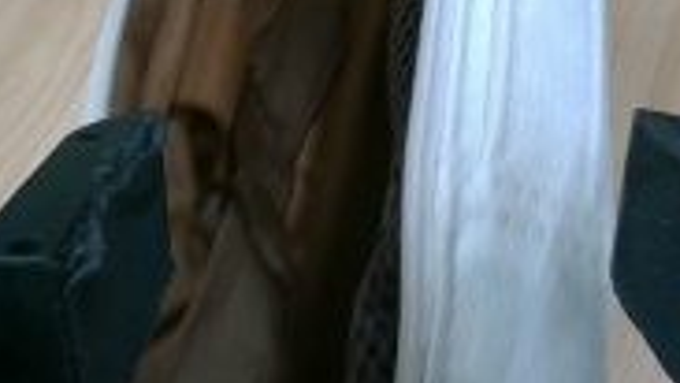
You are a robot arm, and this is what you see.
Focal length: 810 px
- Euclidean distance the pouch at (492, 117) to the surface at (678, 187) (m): 0.025
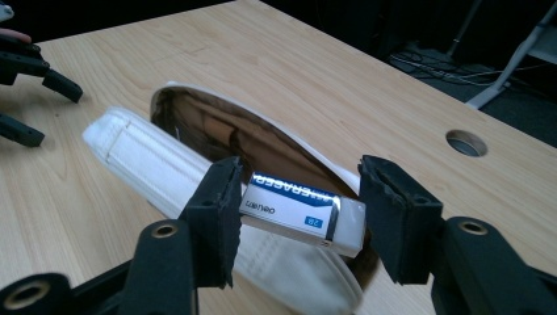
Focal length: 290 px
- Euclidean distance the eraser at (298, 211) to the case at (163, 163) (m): 0.105
